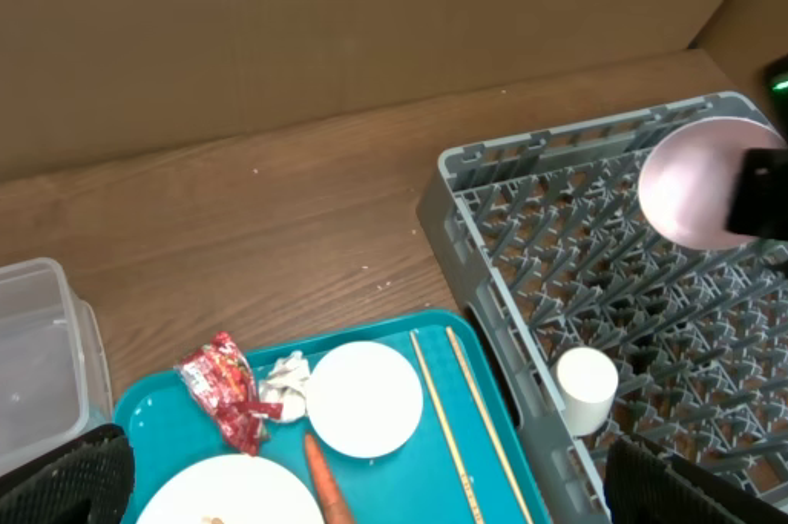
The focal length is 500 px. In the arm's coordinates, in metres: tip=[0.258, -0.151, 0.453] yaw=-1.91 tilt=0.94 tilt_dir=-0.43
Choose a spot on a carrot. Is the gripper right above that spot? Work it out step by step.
Carrot: pixel (341, 515)
Going straight down, the gripper lands at: (309, 520)
Error right in the image ≈ 0.030 m
Error up in the image ≈ 0.004 m
Image right, in the arm's axes = (cos(yaw), sin(yaw)) = (cos(-1.91), sin(-1.91)) = (-0.333, -0.943)
Image up, in the arm's axes = (-sin(yaw), cos(yaw)) = (0.943, -0.333)
Move = error right × image right + error up × image up = 0.030 × (-0.333, -0.943) + 0.004 × (0.943, -0.333) = (-0.006, -0.030) m
New position = tip + move = (0.258, -0.151) + (-0.006, -0.030) = (0.252, -0.181) m
Length of the move = √((-0.006)² + (-0.030)²) = 0.031 m
Lined up (within 0.02 m)? 0.031 ≥ 0.02, so no
